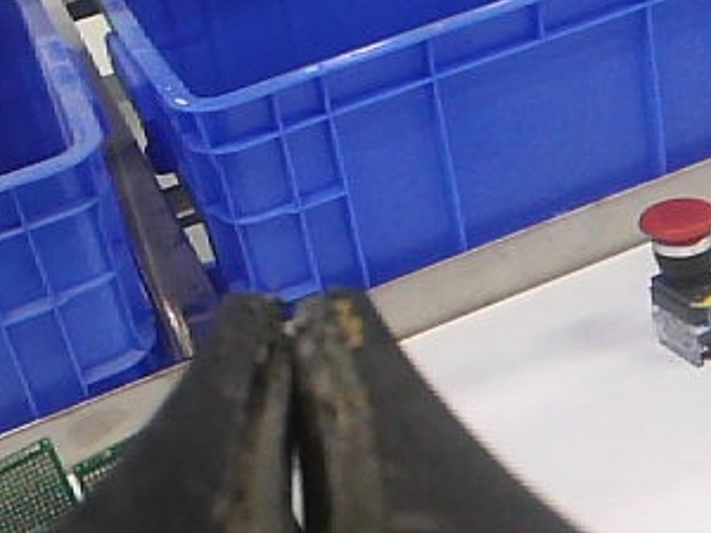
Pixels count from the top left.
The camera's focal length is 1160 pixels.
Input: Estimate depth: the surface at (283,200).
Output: 64.7 centimetres
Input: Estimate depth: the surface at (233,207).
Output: 64.1 centimetres
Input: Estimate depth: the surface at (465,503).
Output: 7.9 centimetres
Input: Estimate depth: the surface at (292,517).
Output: 10.7 centimetres
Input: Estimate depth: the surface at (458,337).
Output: 69.1 centimetres
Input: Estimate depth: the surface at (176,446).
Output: 8.8 centimetres
